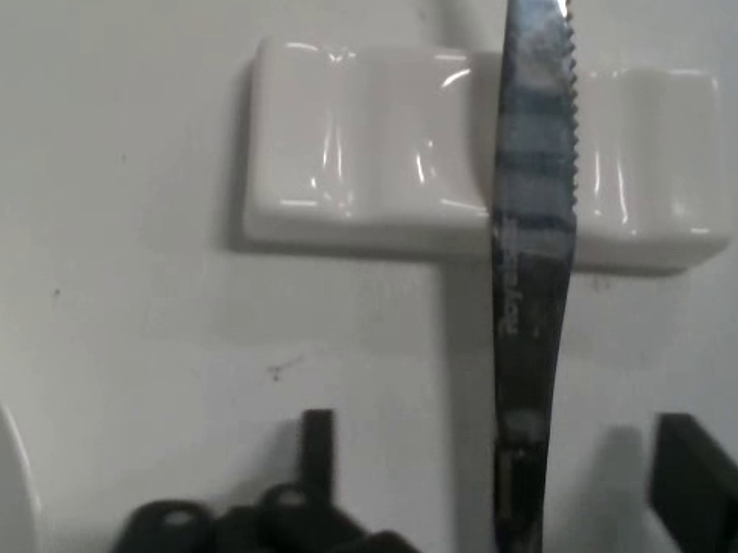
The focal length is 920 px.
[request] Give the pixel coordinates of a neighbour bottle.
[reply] not in the image
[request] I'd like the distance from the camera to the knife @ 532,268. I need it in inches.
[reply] 7.3 inches
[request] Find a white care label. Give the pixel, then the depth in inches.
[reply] not in this picture
